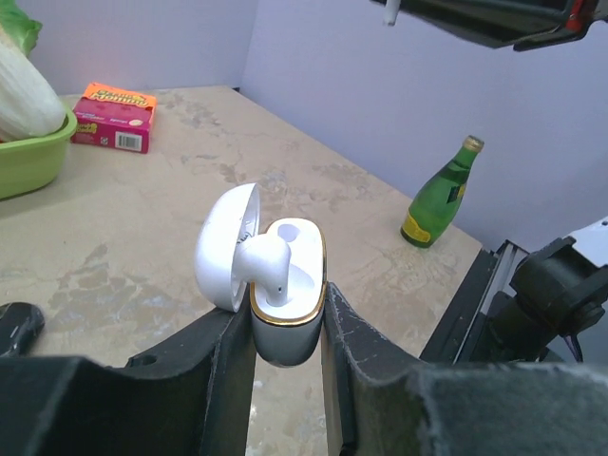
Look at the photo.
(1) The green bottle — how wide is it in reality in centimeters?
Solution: 5.7
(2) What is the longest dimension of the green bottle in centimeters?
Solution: 18.6
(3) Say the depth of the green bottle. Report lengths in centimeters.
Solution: 56.0
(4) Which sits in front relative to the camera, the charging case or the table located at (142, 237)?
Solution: charging case
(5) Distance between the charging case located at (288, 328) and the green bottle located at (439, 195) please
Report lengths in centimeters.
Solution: 50.7
